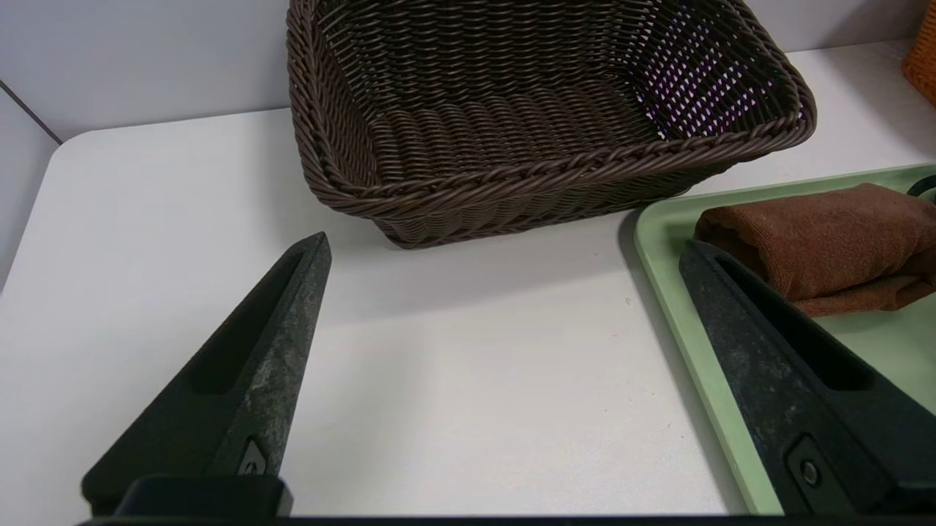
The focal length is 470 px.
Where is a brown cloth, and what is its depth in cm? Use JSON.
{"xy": [836, 245], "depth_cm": 26.6}
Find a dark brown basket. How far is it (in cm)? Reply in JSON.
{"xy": [502, 115], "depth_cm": 38.8}
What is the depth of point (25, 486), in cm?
25.1
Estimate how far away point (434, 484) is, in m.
0.254
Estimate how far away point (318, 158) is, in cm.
24.6
